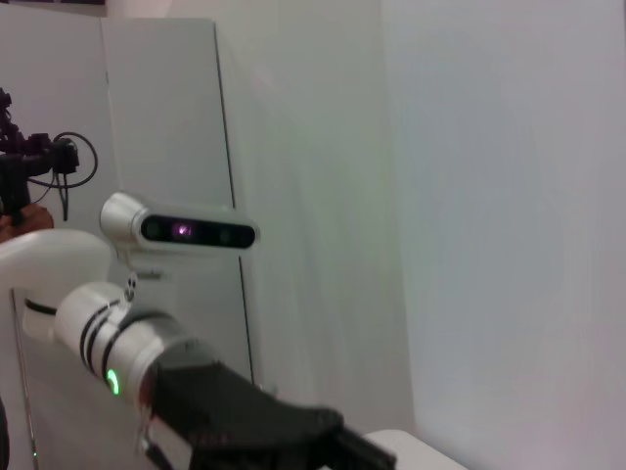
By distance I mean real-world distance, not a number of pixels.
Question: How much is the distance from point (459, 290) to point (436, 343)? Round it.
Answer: Best guess: 10 cm.

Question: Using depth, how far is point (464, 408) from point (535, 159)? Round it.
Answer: The distance is about 34 cm.

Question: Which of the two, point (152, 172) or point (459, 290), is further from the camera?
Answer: Point (152, 172) is more distant.

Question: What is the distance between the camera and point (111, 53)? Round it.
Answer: Maybe 205 cm.

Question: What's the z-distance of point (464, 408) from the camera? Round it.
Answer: Looks like 75 cm.

